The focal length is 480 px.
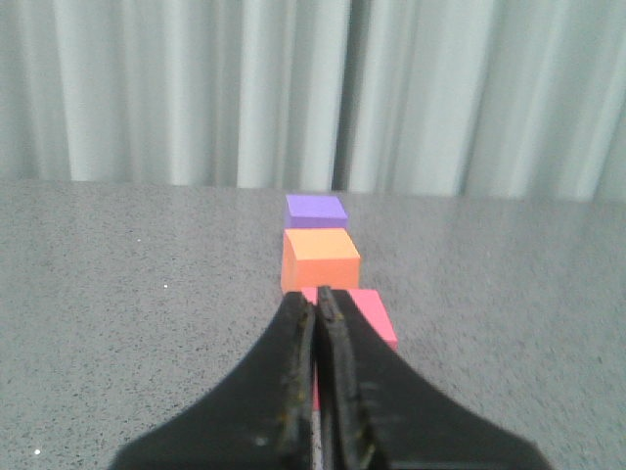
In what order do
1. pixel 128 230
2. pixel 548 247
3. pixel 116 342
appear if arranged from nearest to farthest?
pixel 116 342, pixel 128 230, pixel 548 247

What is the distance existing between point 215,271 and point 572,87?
2.057 ft

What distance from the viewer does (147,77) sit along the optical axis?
0.664 meters

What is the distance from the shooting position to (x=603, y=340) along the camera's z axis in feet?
1.462

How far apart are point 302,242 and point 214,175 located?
0.351 metres

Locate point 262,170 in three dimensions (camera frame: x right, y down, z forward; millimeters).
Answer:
(-78, -64, 727)

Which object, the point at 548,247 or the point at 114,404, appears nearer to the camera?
the point at 114,404

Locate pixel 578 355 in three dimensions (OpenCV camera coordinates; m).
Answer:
(0.230, 0.124, 0.420)

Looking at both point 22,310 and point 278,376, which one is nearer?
point 278,376

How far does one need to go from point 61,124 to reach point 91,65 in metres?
0.098

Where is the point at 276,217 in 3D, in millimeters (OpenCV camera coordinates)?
(-49, 6, 627)

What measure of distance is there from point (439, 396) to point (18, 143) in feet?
2.448

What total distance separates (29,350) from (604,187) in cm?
89.0

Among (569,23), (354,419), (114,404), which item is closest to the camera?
(354,419)

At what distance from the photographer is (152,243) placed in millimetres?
531

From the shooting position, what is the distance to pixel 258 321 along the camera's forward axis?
16.54 inches

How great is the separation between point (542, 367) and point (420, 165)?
0.427 meters

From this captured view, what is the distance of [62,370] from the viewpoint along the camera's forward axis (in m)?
0.346

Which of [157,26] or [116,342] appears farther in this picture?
[157,26]

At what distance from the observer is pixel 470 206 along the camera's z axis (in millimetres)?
740

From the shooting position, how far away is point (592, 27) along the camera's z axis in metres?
0.722

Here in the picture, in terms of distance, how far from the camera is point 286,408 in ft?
0.224

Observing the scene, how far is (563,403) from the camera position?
0.364m
